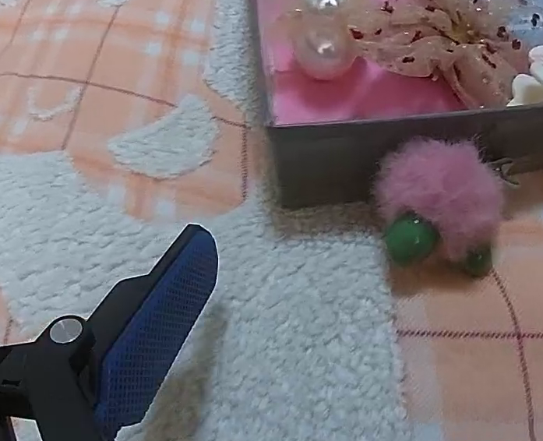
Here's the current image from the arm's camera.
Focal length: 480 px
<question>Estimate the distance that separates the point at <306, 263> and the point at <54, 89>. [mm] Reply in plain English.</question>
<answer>It's about 138mm.</answer>
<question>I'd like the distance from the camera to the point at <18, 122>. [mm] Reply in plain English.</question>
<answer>The depth is 187mm.</answer>
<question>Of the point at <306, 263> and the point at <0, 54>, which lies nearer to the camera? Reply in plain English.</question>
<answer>The point at <306, 263> is the nearer one.</answer>
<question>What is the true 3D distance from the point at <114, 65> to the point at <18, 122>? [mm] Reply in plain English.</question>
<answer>Roughly 52mm in a straight line.</answer>
